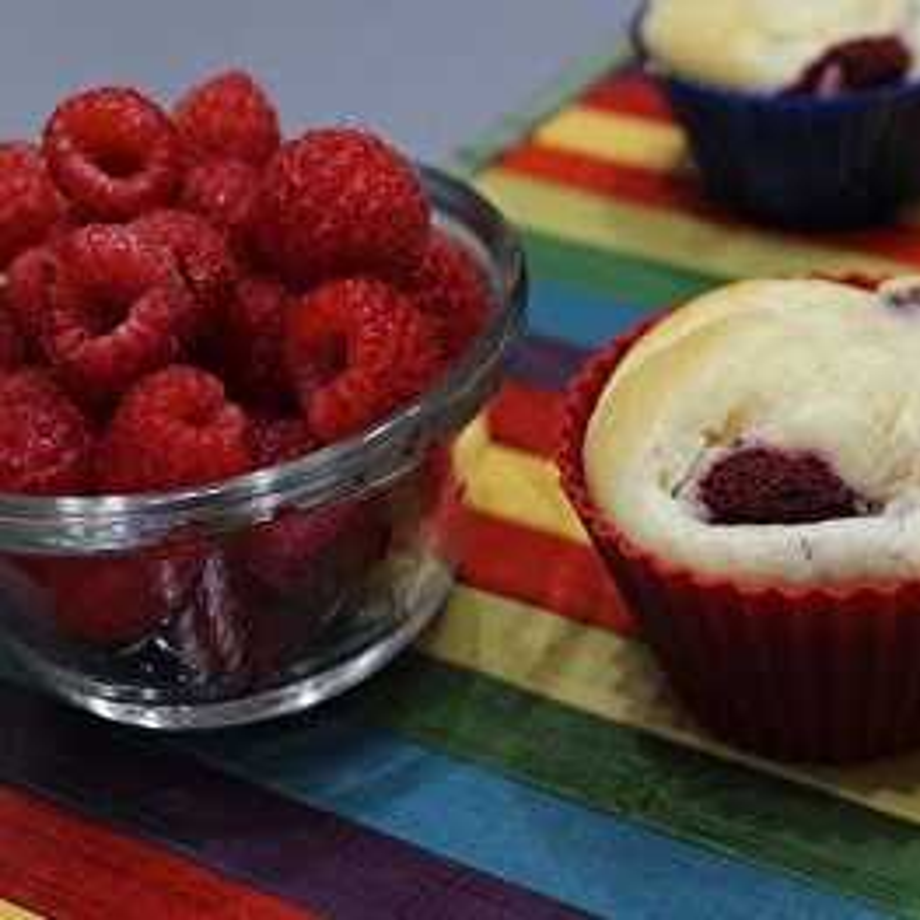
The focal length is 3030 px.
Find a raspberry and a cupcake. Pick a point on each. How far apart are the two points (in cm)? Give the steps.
Raspberry: at (113, 313), depth ~ 39.7 cm
Cupcake: at (834, 498), depth ~ 39.5 cm
Gap in the image plane ~ 9.8 cm
Depth gap = 39.7 - 39.5 = 0.2 cm
Straight-line distance = sqrt(gap in the image plane**2 + depth gap**2) = sqrt(9.8**2 + 0.2**2) = 9.8 cm
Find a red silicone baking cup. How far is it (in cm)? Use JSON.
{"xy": [848, 627], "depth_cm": 39.3}
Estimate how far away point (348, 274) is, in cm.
40.7
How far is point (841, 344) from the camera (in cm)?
41.1
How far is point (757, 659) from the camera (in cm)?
40.0
